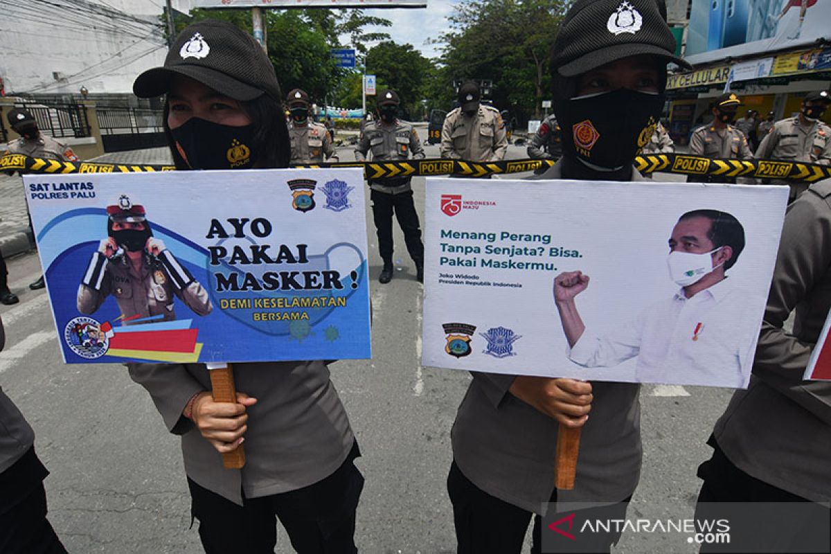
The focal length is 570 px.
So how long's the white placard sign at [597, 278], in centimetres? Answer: 50.0 cm.
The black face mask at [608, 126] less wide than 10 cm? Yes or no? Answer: No.
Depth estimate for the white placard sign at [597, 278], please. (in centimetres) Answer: 82.9 cm.
